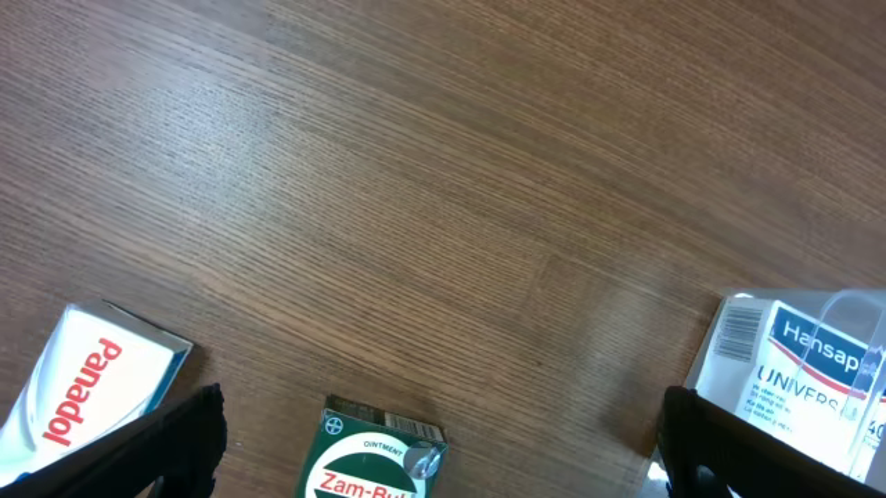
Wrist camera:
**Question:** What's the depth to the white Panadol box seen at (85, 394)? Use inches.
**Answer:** 7.5

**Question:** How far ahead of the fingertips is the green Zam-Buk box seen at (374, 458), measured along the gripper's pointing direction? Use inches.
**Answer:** 2.9

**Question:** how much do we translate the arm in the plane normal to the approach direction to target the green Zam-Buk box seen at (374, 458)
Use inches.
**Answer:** left: 1.3, then down: 4.2

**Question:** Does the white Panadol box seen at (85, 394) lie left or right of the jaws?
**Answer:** left

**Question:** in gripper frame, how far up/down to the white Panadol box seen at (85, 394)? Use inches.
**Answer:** down: 2.7

